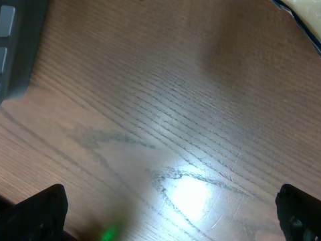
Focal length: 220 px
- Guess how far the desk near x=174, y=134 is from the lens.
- roughly 0.220 meters
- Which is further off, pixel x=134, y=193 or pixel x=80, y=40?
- pixel x=134, y=193
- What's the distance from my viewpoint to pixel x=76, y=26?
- roughly 0.219 meters
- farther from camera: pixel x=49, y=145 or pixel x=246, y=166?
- pixel x=49, y=145
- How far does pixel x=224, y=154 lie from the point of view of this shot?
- roughly 0.210 meters
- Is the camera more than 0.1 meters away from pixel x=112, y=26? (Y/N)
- Y
